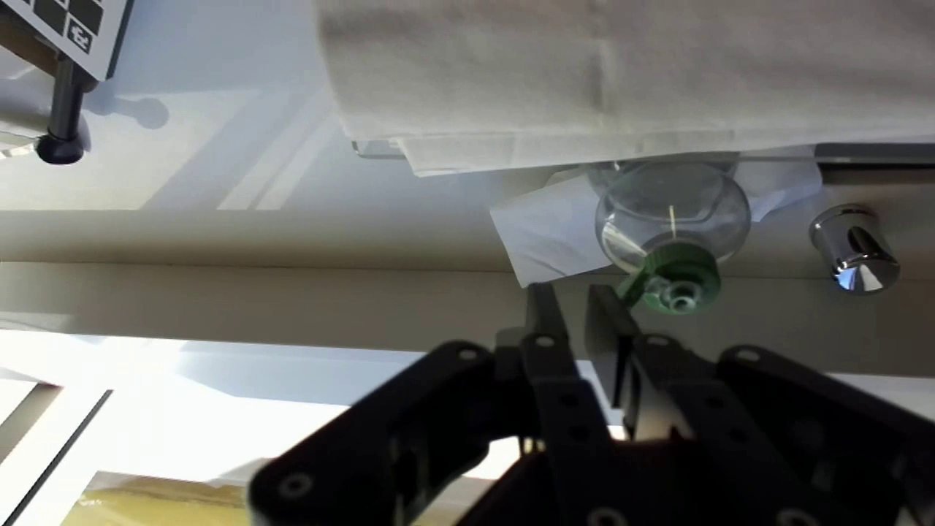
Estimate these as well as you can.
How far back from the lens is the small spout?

about 0.206 meters

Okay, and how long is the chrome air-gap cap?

about 0.070 meters

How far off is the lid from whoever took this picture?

about 0.218 meters

